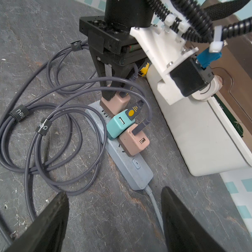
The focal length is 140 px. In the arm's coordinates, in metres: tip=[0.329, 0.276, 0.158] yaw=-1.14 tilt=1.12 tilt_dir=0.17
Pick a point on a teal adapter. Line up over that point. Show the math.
Teal adapter: at (117, 125)
Spot straight below the gripper: (66, 213)
Offset right in the picture ≈ 0.044 m
Offset up in the picture ≈ 0.111 m
Picture right, in the arm's axes = (cos(yaw), sin(yaw)) = (cos(-1.14), sin(-1.14)) = (0.418, -0.909)
Picture up, in the arm's axes = (-sin(yaw), cos(yaw)) = (0.909, 0.418)
Move = offset right × picture right + offset up × picture up = 0.044 × (0.418, -0.909) + 0.111 × (0.909, 0.418) = (0.119, 0.006) m
New position = tip + move = (0.329, 0.276) + (0.119, 0.006) = (0.448, 0.282) m
Length of the move = √(0.119² + 0.006²) = 0.119 m
Lined up before the move (within 0.02 m)? 0.119 ≥ 0.02, so no
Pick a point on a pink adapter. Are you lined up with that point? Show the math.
Pink adapter: at (133, 141)
Spot straight below the gripper: (66, 213)
Offset right in the picture ≈ 0.073 m
Offset up in the picture ≈ 0.092 m
Picture right, in the arm's axes = (cos(yaw), sin(yaw)) = (cos(-1.14), sin(-1.14)) = (0.418, -0.909)
Picture up, in the arm's axes = (-sin(yaw), cos(yaw)) = (0.909, 0.418)
Move = offset right × picture right + offset up × picture up = 0.073 × (0.418, -0.909) + 0.092 × (0.909, 0.418) = (0.114, -0.028) m
New position = tip + move = (0.329, 0.276) + (0.114, -0.028) = (0.443, 0.248) m
Length of the move = √(0.114² + (-0.028)²) = 0.117 m
Lined up (within 0.02 m)? 0.117 ≥ 0.02, so no
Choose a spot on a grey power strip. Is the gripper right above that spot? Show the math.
Grey power strip: at (129, 166)
Spot straight below the gripper: (66, 213)
Offset right in the picture ≈ 0.091 m
Offset up in the picture ≈ 0.068 m
Picture right, in the arm's axes = (cos(yaw), sin(yaw)) = (cos(-1.14), sin(-1.14)) = (0.418, -0.909)
Picture up, in the arm's axes = (-sin(yaw), cos(yaw)) = (0.909, 0.418)
Move = offset right × picture right + offset up × picture up = 0.091 × (0.418, -0.909) + 0.068 × (0.909, 0.418) = (0.100, -0.054) m
New position = tip + move = (0.329, 0.276) + (0.100, -0.054) = (0.429, 0.222) m
Length of the move = √(0.100² + (-0.054)²) = 0.114 m
Lined up (within 0.02 m)? 0.114 ≥ 0.02, so no
